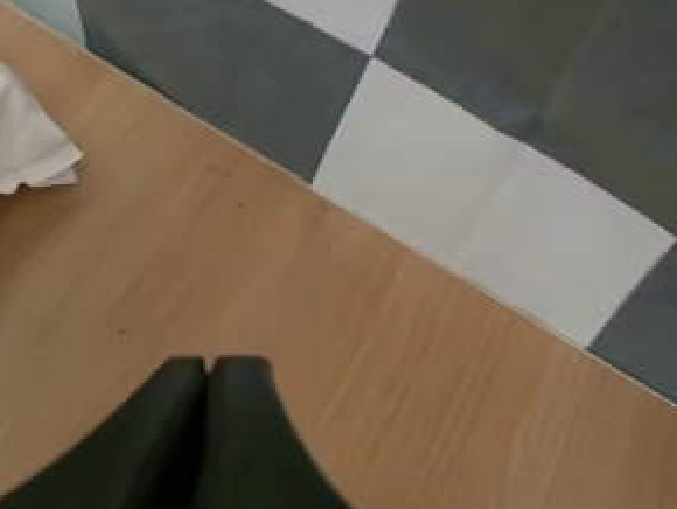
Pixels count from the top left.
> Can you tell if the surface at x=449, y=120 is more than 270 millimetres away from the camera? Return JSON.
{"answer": true}
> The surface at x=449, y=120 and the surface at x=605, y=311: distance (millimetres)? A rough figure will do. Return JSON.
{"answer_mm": 119}
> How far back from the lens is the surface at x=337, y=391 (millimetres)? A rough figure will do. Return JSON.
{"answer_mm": 411}
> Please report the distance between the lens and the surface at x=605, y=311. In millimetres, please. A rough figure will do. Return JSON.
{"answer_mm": 433}
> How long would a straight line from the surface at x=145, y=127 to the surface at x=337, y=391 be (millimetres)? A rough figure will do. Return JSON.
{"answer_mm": 163}
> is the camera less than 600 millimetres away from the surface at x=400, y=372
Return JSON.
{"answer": true}
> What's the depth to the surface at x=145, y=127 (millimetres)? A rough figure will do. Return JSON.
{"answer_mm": 452}
